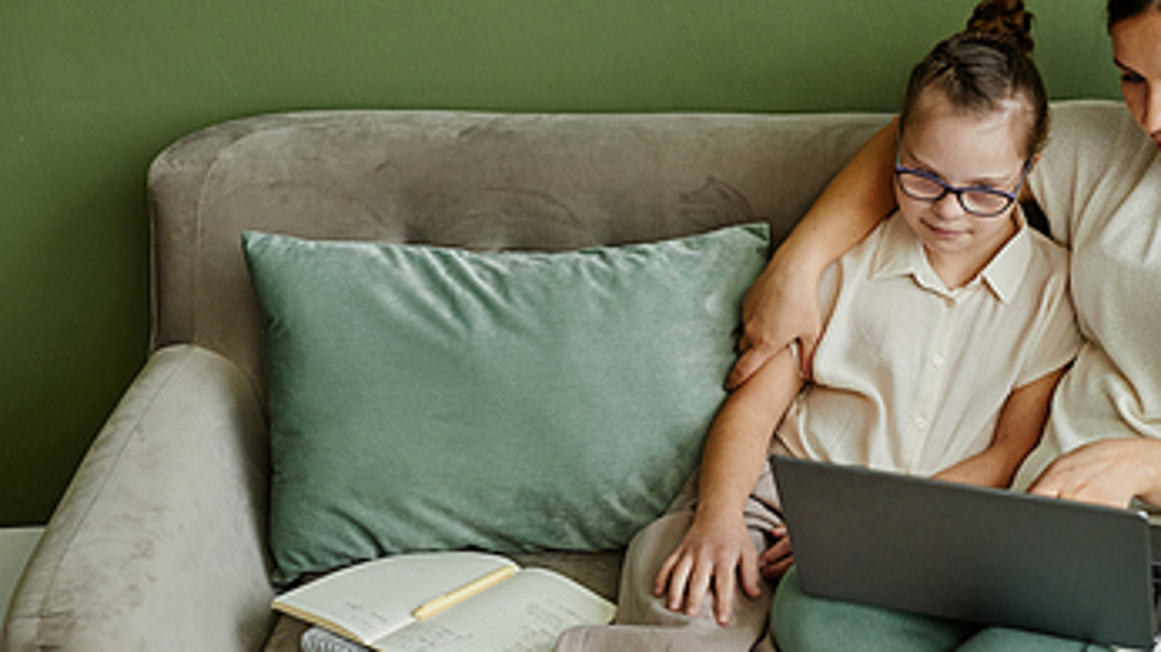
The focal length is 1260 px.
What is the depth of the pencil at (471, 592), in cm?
148.6
